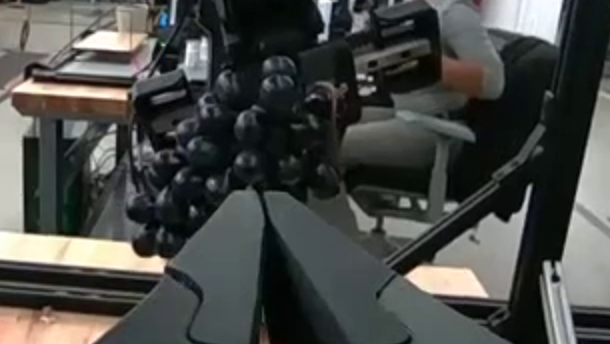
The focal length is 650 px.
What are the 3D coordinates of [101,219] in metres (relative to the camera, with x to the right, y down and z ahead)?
(-0.757, 0.175, 2.341)

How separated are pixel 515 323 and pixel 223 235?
0.76m

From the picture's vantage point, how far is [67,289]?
0.76m

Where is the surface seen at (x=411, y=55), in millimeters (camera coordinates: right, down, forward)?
(63, -72, 405)

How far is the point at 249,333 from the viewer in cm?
6.4

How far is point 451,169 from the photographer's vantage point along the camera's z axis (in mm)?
2242

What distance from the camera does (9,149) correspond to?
340.1 centimetres

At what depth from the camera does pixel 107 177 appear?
2560mm

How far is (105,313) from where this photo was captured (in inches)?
29.26

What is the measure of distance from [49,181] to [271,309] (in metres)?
2.04

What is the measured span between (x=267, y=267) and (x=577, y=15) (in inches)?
26.33

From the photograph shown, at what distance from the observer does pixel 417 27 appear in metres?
0.40

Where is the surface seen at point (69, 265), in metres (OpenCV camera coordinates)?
(-0.301, 0.119, 0.803)

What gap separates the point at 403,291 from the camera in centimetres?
7.4

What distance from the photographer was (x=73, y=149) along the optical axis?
6.923ft

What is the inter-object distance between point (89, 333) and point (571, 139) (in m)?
0.56

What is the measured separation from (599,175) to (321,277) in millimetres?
4262

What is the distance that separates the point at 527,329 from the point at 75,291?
521 mm
